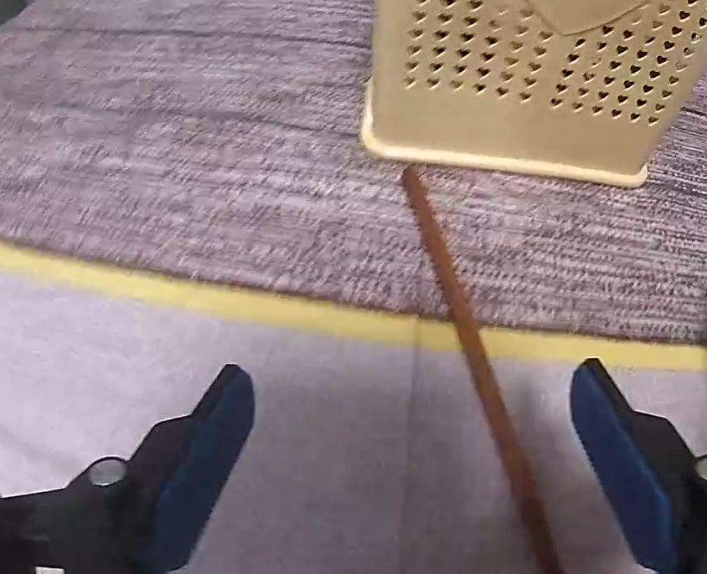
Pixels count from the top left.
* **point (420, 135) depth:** 20.0cm
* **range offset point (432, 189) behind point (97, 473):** 12.5cm
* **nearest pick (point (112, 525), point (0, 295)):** point (112, 525)
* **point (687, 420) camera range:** 14.6cm
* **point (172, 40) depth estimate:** 25.8cm
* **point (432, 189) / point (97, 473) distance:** 16.1cm
